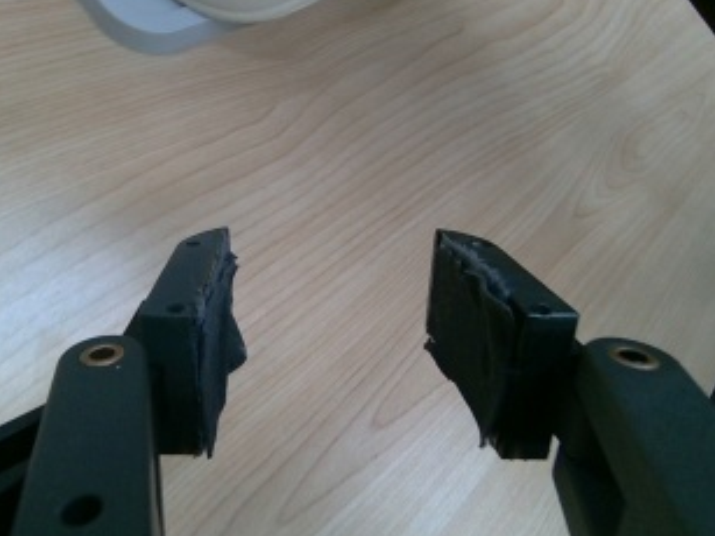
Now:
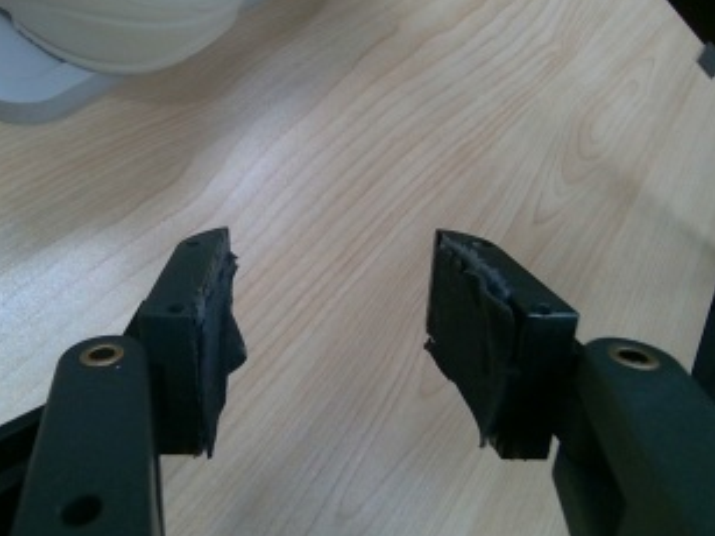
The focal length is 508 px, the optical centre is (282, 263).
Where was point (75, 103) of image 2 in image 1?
[187, 43]
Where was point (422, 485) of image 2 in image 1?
[451, 416]
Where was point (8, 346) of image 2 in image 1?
[115, 221]
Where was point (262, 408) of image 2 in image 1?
[316, 318]
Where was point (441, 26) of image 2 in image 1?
[502, 34]
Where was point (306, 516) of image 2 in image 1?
[345, 415]
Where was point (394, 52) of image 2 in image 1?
[458, 49]
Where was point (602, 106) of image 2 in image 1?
[648, 127]
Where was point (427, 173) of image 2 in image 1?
[478, 154]
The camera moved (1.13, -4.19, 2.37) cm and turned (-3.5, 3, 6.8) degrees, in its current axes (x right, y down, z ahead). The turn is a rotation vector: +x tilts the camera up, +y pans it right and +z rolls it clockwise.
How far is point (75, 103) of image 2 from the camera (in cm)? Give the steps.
Match in image 1: (187, 43)
Lens distortion: small
With the camera's turn undone = (187, 43) rotated by (3.5, -3, -6.8) degrees = (128, 17)
Disparity in y = 17 - 103 = -86 px
Pixels from centre = 17 - 263 = -246 px
Depth = (focal length * move down - pixels from centre * move ahead) / disparity = (508 * (-4.19) - (-246) * 2.37) / (-86) = (-2128.52 - (-583.02)) / (-86) = -1545.5 / (-86) = 18.0 cm
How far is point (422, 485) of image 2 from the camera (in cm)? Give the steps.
Match in image 1: (451, 416)
Lens distortion: small
With the camera's turn undone = (451, 416) rotated by (3.5, -3, -6.8) degrees = (434, 362)
Disparity in y = 362 - 485 = -123 px
Pixels from centre = 362 - 263 = 99 px
Depth = (focal length * move down - pixels from centre * move ahead) / disparity = (508 * (-4.19) - 99 * 2.37) / (-123) = (-2128.52 - 234.63) / (-123) = -2363.15 / (-123) = 19.2 cm
